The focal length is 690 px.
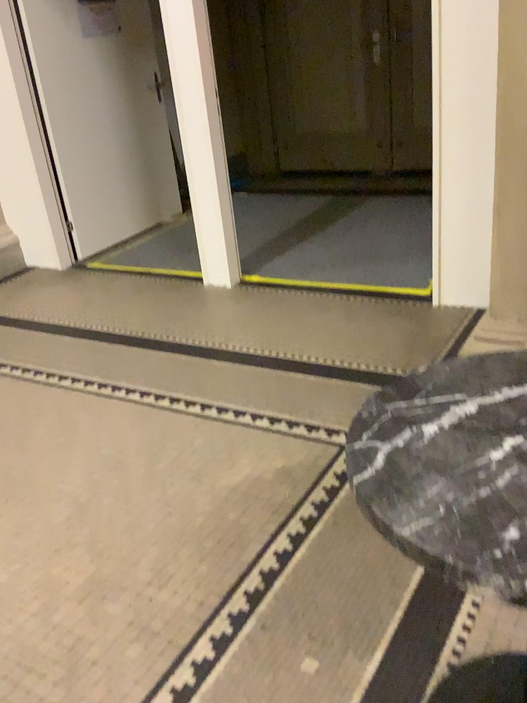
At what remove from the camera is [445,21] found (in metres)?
2.88

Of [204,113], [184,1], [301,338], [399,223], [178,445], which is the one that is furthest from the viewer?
[399,223]

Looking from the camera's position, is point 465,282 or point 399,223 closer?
point 465,282

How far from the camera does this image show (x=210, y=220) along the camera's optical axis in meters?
3.91

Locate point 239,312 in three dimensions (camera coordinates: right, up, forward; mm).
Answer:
(-123, 204, 3585)

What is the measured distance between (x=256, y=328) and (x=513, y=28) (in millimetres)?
1775

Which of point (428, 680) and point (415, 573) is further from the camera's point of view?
point (415, 573)

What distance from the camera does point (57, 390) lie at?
3012 mm

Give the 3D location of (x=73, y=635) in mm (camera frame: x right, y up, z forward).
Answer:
(-480, -716, 1749)

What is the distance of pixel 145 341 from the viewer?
11.0 ft

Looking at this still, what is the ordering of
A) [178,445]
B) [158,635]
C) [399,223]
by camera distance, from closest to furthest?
[158,635], [178,445], [399,223]

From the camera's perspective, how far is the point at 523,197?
2237 mm

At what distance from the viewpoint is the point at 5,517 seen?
2.23m

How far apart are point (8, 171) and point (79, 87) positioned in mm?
746

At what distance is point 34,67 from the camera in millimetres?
4315

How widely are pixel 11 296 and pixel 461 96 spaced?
282 centimetres

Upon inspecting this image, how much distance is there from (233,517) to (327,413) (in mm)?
645

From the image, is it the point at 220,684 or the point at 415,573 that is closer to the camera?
the point at 220,684

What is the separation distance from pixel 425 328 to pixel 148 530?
1.65 meters

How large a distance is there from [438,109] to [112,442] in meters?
1.97

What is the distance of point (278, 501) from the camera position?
84.6 inches

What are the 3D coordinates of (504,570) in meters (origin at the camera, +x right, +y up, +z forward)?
(0.30, -0.27, 0.86)

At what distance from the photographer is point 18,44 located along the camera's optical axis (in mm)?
4205
